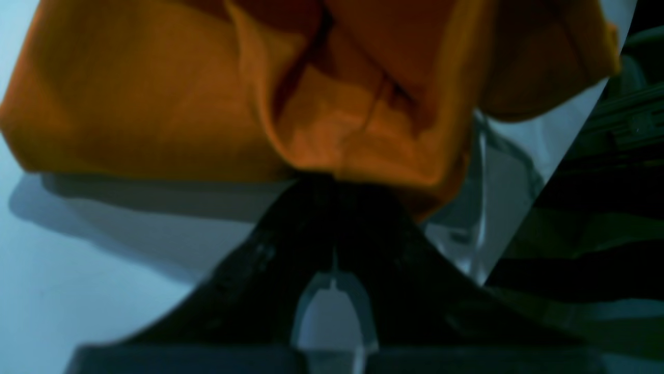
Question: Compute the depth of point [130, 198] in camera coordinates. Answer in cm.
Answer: 10.1 cm or so.

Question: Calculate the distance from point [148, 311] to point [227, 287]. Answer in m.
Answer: It comes to 0.062 m.

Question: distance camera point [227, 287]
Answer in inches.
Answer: Roughly 2.4 in.

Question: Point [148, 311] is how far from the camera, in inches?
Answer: Around 3.9 in.

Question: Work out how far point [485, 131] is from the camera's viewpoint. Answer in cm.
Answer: About 16.2 cm.

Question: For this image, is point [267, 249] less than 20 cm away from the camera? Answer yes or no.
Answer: yes

